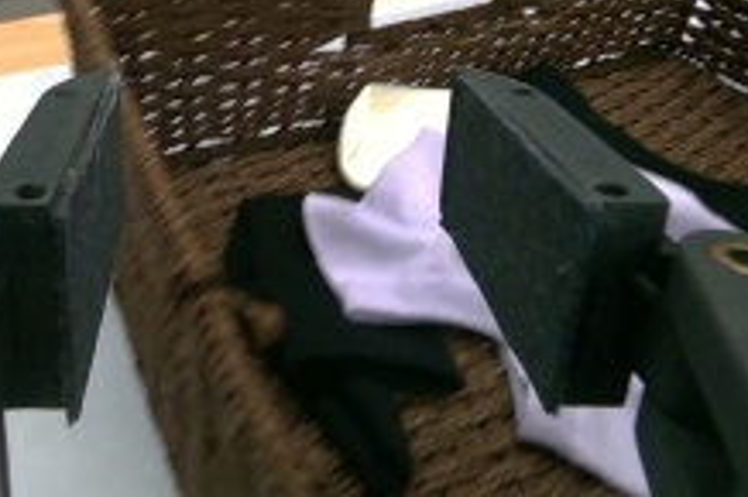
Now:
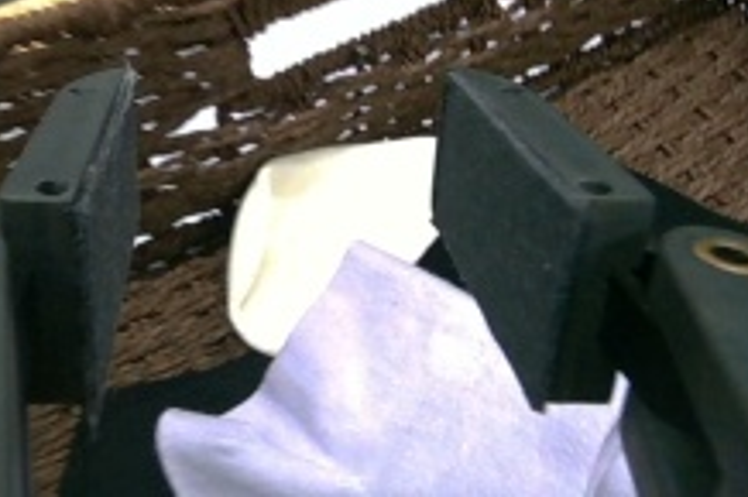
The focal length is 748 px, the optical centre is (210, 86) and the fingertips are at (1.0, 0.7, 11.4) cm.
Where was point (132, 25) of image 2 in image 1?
out of view
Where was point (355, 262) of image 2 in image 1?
[425, 135]
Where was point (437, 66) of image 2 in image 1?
[480, 43]
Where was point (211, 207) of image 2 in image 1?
[322, 115]
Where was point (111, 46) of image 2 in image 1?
out of view
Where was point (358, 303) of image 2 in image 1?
[426, 155]
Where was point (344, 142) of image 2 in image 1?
[416, 86]
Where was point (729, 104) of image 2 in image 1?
[669, 108]
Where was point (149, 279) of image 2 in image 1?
[278, 152]
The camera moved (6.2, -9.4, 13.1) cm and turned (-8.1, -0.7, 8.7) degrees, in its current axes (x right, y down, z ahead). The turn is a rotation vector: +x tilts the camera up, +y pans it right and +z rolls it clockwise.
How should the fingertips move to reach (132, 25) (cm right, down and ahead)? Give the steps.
Match in image 1: out of view, so can't triangulate
Depth by eye ≈ 20.5 cm
Right of the camera = (x - centre x) × depth / focal length = (132 - 210) × 20.5 / 748 = -2.1 cm
Down from the camera = (y - centre y) × depth / focal length = (25 - 86) × 20.5 / 748 = -1.7 cm
From the fingertips = (right, down, depth) - fingertips = (-2.1, -1.7, 20.5) - (1.0, 0.7, 11.4) = (-3.1, -2.4, 9.1) cm
Between the fingers? no
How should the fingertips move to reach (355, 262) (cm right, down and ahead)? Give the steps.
Match in image 1: (425, 135)
Lens distortion: small
With the camera's turn undone = (425, 135) rotated by (8.1, 0.7, -8.7) degrees = (433, -5)
Disparity in y = -5 - 262 = -267 px
Pixels from centre = -5 - 86 = -91 px
Depth = (focal length × move down - pixels from centre × move ahead) / disparity = (748 × (-9.4) - (-91) × 13.1) / (-267) = (-7031.2 - (-1192.1)) / (-267) = -5839.1 / (-267) = 21.9 cm
Right of the camera = (x - centre x) × depth / focal length = (355 - 210) × 21.9 / 748 = 4.2 cm
Down from the camera = (y - centre y) × depth / focal length = (262 - 86) × 21.9 / 748 = 5.2 cm
From the fingertips = (right, down, depth) - fingertips = (4.2, 5.2, 21.9) - (1.0, 0.7, 11.4) = (3.2, 4.5, 10.5) cm
Between the fingers? no
